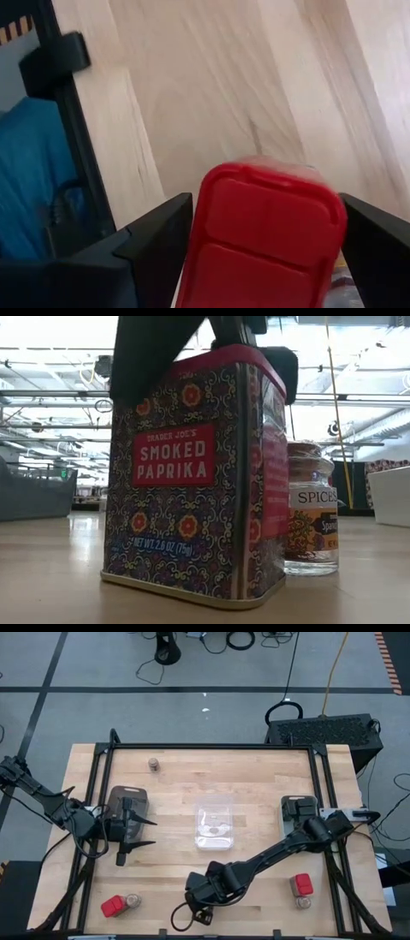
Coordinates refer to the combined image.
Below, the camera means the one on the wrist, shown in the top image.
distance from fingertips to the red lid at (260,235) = 0.02 m
